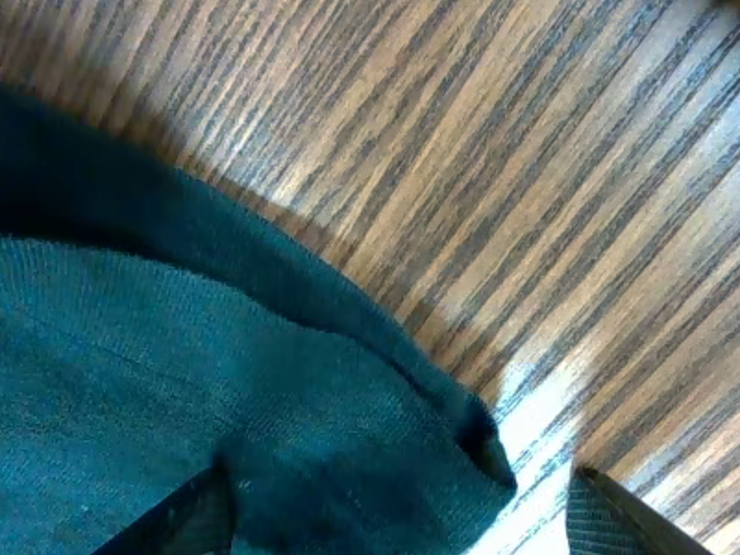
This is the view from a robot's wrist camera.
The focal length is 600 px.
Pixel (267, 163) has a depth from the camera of 0.078 m.
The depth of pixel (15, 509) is 0.098 m.
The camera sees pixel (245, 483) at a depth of 0.092 m.
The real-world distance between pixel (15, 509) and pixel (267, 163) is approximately 0.070 m.
